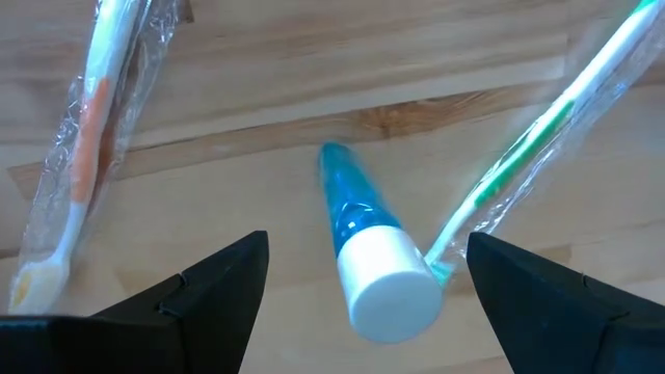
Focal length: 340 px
The white cap at (x=366, y=272) lies roughly 32 mm from the fingertips.
